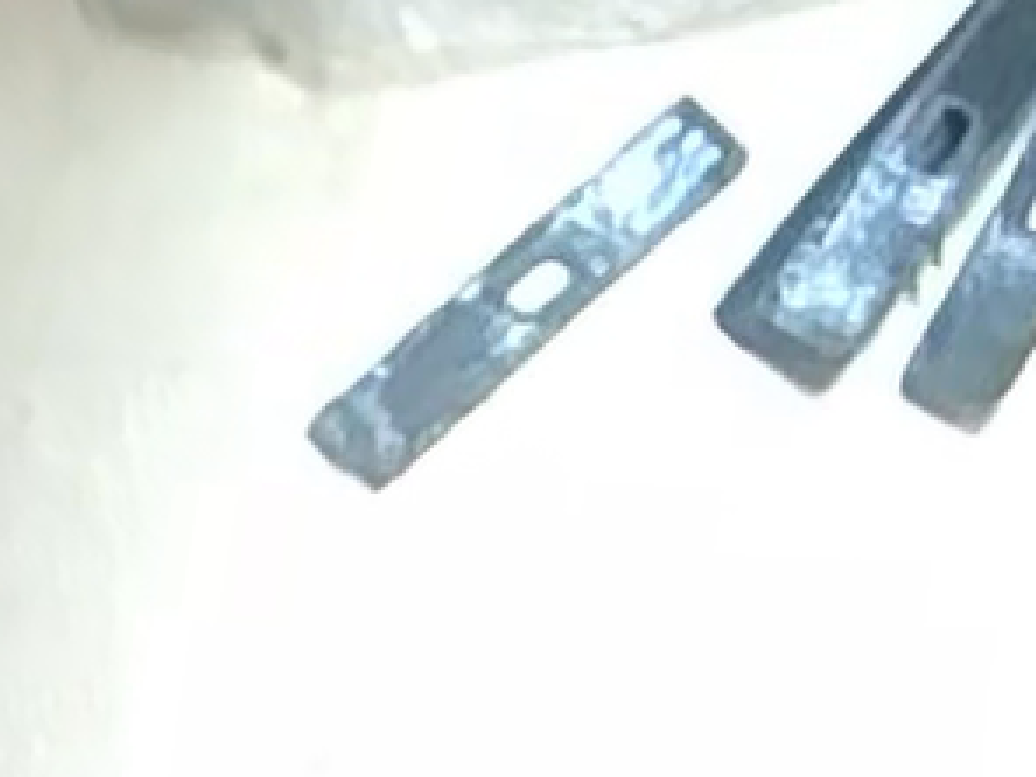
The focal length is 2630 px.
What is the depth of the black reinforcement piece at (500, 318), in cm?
25.8
